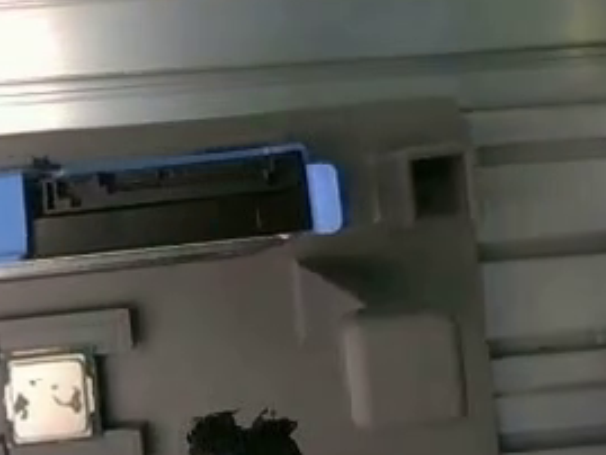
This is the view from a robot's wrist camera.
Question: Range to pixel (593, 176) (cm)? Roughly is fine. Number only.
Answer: 39

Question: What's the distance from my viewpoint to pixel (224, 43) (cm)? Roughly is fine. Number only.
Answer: 36

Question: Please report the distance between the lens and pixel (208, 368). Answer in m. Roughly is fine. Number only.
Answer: 0.36

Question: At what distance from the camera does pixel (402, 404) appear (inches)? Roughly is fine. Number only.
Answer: 9

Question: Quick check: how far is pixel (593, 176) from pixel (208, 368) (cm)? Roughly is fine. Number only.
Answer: 18

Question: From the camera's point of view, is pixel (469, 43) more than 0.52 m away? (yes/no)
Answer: no

